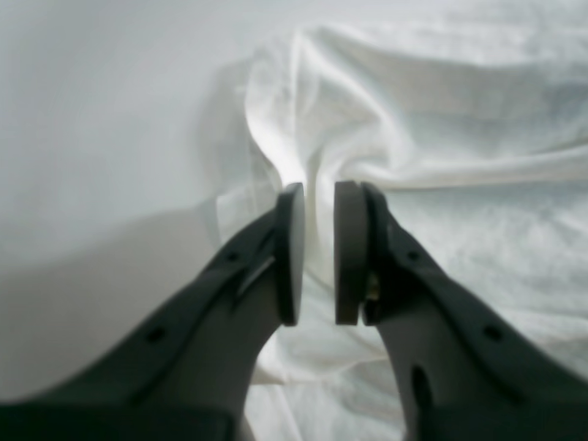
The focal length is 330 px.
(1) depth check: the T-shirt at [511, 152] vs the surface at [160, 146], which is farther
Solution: The surface at [160, 146]
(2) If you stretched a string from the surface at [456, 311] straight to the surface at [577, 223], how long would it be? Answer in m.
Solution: Approx. 0.11 metres
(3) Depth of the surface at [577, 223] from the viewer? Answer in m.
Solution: Approx. 0.13 metres
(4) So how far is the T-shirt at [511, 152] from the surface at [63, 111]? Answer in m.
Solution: Approx. 0.22 metres
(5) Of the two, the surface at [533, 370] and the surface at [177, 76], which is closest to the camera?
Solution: The surface at [533, 370]
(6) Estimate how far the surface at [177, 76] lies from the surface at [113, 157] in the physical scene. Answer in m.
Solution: Approx. 0.06 metres
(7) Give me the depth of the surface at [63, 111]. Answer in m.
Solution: Approx. 0.19 metres
